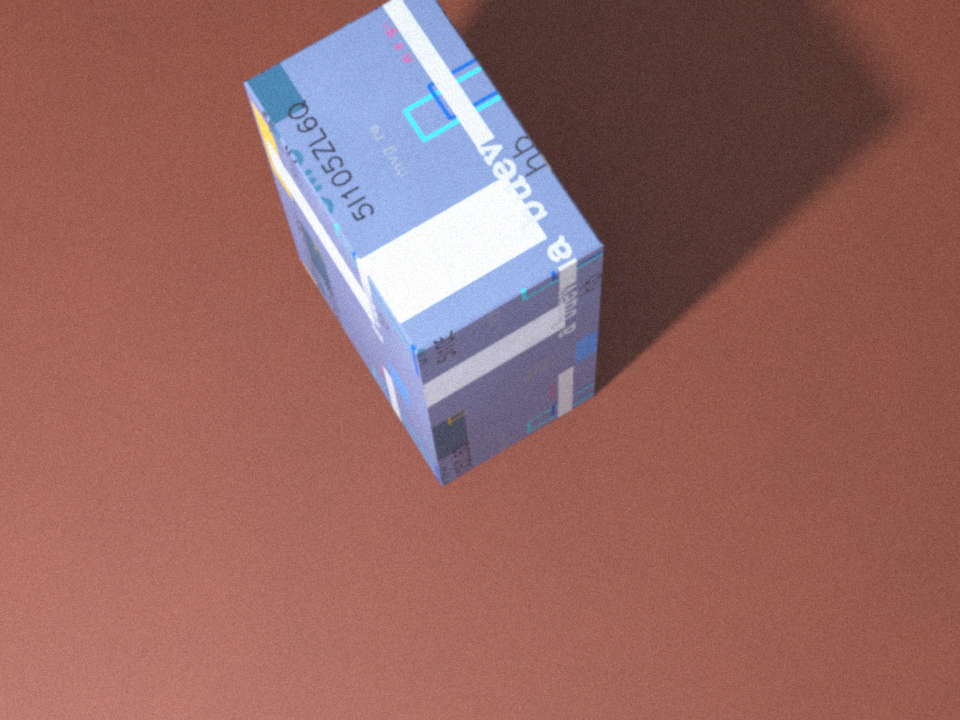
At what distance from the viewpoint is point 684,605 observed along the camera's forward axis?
737 mm

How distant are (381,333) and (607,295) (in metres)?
0.138

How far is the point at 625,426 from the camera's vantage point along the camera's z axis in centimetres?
75.9

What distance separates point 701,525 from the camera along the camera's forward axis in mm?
746

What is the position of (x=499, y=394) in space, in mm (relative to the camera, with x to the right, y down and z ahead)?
(7, 12, 692)

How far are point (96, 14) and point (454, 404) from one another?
0.256 meters

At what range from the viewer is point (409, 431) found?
75.5 centimetres

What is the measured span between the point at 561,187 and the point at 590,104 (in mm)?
184

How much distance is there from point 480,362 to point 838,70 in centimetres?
23.5

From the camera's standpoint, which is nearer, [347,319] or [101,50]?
[347,319]

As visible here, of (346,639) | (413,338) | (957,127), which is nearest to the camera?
(413,338)

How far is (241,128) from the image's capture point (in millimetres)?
802

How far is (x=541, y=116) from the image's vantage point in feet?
2.623

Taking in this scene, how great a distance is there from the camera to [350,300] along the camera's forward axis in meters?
0.697

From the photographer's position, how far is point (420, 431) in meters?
0.718

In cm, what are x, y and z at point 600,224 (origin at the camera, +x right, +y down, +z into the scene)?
(4.6, -5.2, 78.4)

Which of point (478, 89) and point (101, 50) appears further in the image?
point (101, 50)
